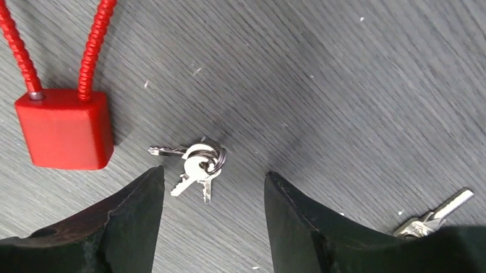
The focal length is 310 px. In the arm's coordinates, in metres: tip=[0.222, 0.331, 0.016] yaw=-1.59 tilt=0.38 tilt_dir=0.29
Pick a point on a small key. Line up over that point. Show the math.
Small key: at (419, 227)
Where the gripper would land: (211, 173)
Offset right in the picture ≈ 0.103 m
Offset up in the picture ≈ -0.024 m
Picture right, in the arm's axes = (cos(yaw), sin(yaw)) = (cos(-1.59), sin(-1.59)) = (-0.019, -1.000)
Picture up, in the arm's axes = (-sin(yaw), cos(yaw)) = (1.000, -0.019)
Move = offset right × picture right + offset up × picture up = 0.103 × (-0.019, -1.000) + (-0.024) × (1.000, -0.019) = (-0.026, -0.103) m
Target = tip + move = (0.222, 0.331) + (-0.026, -0.103) = (0.196, 0.228) m
Length of the move = √((-0.026)² + (-0.103)²) = 0.106 m
Lined up before the move (within 0.02 m)? 0.106 ≥ 0.02, so no
